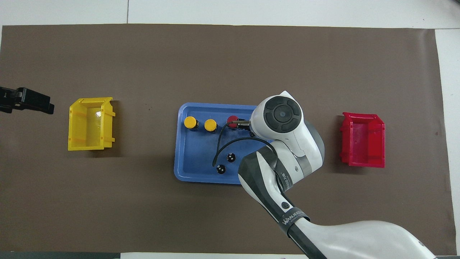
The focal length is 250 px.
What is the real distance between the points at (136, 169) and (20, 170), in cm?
39.8
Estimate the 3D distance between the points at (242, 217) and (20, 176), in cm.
77.0
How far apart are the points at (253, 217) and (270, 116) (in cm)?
49.3
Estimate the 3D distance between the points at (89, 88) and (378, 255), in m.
0.942
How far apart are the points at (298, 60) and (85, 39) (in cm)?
77.4
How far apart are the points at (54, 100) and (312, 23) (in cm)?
96.8
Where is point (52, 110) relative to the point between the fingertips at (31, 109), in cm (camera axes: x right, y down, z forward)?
5.6, 0.4, -1.3
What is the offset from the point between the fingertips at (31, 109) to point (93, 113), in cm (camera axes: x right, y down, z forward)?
-4.6, -1.1, 32.4
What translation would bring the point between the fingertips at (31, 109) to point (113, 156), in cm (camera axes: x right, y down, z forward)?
2.7, 13.6, 31.6
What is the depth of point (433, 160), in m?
0.843
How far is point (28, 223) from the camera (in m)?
0.817
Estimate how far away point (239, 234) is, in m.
0.815
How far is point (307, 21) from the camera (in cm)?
90.7
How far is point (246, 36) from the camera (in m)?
0.891
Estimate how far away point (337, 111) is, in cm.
86.3
